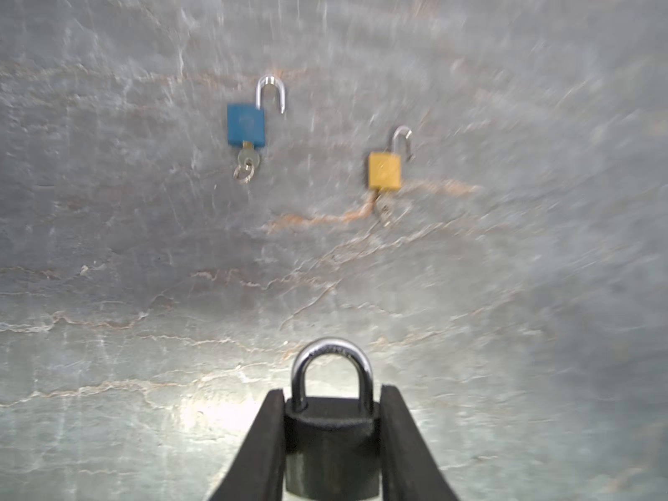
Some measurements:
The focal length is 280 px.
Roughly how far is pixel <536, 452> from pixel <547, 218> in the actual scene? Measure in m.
0.182 m

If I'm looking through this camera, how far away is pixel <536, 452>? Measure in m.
0.234 m

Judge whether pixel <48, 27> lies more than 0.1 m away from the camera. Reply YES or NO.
YES

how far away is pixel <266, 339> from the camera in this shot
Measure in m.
0.193 m

